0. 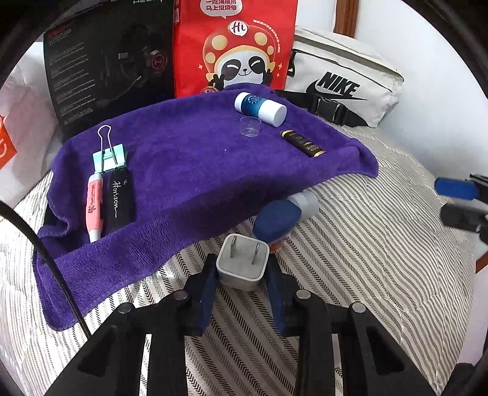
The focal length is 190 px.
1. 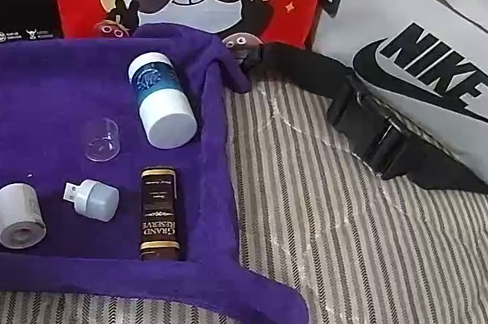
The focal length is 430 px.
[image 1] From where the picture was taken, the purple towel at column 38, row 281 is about 0.223 metres away.
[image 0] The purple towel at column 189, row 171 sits 0.178 metres from the camera.
